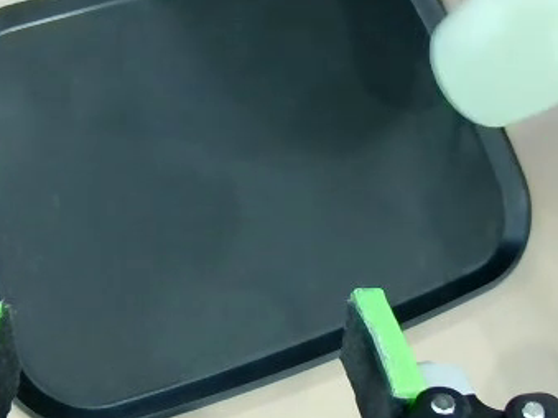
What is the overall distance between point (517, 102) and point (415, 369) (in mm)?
188

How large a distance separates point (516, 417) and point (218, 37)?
12.39 inches

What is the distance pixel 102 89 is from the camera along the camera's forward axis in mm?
341

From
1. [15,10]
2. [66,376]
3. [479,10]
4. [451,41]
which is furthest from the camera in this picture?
[15,10]

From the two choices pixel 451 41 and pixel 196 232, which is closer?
pixel 451 41

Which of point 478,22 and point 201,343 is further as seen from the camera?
point 201,343

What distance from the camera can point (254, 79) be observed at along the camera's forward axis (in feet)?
1.193

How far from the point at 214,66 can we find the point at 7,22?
0.445 feet

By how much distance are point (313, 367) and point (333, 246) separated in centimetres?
7.3

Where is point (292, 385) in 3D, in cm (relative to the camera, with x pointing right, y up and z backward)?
(1.0, -10.0, -32.9)

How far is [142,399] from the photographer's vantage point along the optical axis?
306mm

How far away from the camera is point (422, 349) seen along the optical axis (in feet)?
1.153

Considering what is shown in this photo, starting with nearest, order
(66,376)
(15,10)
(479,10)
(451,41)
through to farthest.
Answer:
1. (479,10)
2. (451,41)
3. (66,376)
4. (15,10)

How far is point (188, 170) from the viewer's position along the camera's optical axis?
1.118 feet

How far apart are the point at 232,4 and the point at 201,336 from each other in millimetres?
211

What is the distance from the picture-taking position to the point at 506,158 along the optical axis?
1.255ft

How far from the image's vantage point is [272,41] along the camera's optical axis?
37.3 cm

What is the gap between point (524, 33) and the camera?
8.84 inches

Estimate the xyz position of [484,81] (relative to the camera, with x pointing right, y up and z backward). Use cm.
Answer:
(9.7, 5.6, -26.2)

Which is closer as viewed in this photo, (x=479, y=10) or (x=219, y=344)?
(x=479, y=10)

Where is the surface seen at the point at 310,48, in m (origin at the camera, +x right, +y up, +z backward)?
(0.022, 0.103, -0.378)

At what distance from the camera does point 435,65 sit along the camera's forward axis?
290mm

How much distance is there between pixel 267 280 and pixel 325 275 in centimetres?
3.4
